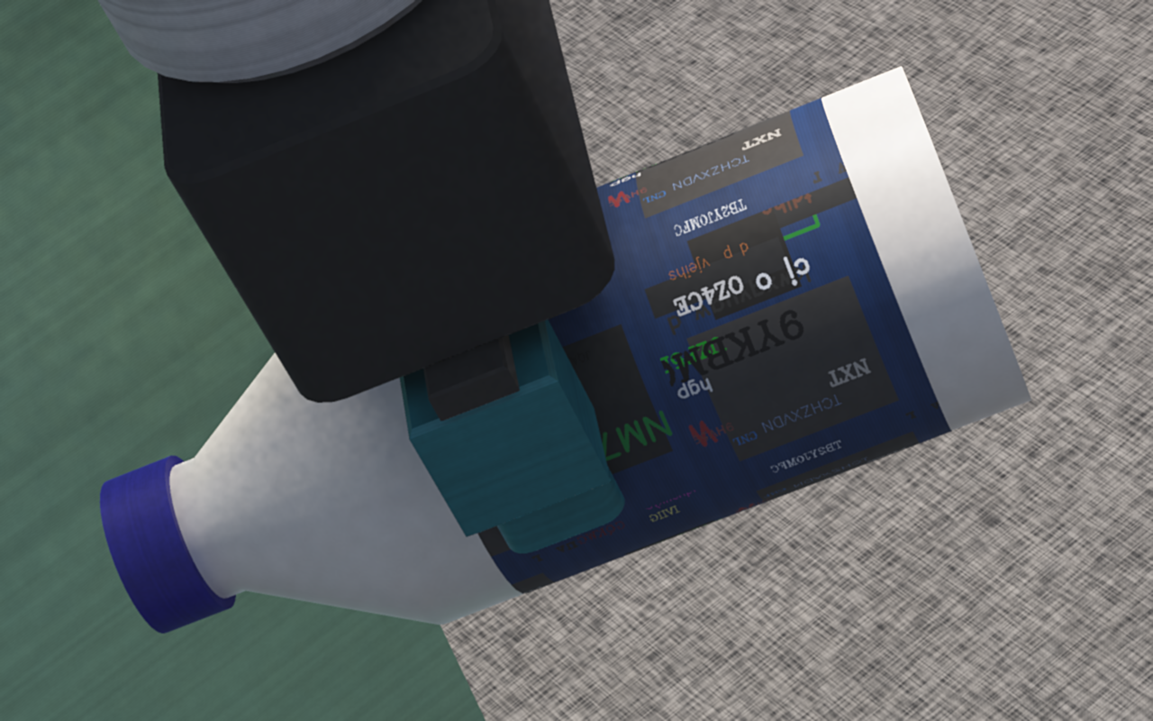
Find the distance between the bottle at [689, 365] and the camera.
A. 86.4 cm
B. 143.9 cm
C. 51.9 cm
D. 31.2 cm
C.
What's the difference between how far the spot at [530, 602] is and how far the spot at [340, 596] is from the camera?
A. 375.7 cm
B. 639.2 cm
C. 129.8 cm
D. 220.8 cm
C.
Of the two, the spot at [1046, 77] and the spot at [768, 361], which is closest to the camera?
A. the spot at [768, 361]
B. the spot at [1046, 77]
A.
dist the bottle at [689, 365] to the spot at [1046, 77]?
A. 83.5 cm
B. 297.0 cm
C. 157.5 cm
C.
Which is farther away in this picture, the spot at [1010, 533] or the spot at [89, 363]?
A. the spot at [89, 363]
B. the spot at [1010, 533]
B.
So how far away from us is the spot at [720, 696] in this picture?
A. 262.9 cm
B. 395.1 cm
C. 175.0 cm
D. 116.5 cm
C.
